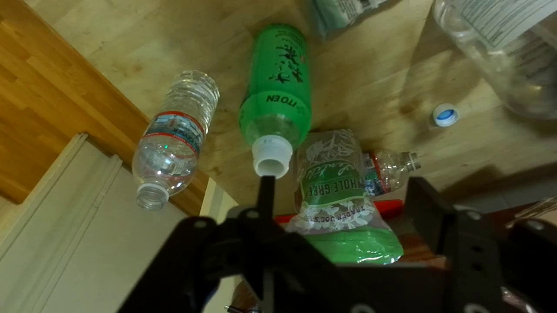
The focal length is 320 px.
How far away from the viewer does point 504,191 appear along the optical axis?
1.784ft

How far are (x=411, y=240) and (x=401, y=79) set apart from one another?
0.224 meters

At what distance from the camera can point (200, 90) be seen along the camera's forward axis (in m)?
0.386

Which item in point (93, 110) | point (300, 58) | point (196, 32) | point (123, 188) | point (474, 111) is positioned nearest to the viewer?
point (300, 58)

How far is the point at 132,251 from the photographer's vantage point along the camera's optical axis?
177.7 cm

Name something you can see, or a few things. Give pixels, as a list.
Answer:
- small clear bottle (389, 169)

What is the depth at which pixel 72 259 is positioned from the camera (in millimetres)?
1493

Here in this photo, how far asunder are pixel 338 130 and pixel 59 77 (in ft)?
5.058

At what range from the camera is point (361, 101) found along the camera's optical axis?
1.447 ft

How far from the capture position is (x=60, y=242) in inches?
57.70

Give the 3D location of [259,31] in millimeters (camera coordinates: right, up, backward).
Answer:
(-26, 149, -375)

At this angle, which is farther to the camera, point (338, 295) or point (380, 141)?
point (380, 141)

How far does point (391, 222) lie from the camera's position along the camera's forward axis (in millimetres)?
591

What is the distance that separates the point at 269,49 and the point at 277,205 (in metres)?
0.350

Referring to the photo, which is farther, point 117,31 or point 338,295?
point 117,31

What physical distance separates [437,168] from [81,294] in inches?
64.45

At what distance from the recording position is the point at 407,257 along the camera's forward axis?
446 mm

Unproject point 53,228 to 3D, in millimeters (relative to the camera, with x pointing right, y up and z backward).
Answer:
(-1036, -324, -1458)
